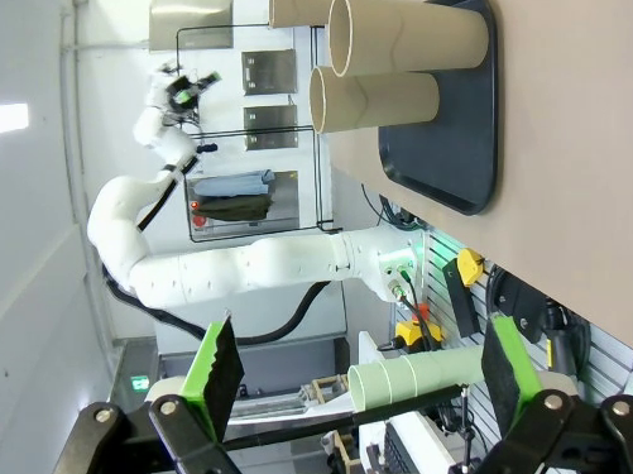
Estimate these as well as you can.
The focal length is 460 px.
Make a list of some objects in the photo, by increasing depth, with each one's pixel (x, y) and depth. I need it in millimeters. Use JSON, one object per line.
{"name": "beige cup", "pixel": [336, 104], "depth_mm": 526}
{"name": "yellow plastic connector", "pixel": [470, 264], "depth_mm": 794}
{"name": "metal wall box", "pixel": [264, 72], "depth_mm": 4119}
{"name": "green exit sign", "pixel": [140, 383], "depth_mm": 4166}
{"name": "metal wall box", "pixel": [259, 123], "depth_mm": 4188}
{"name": "dark green cloth", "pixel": [240, 209], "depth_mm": 4226}
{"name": "blue cloth", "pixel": [257, 182], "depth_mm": 4227}
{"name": "metal wall box", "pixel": [283, 215], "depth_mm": 4367}

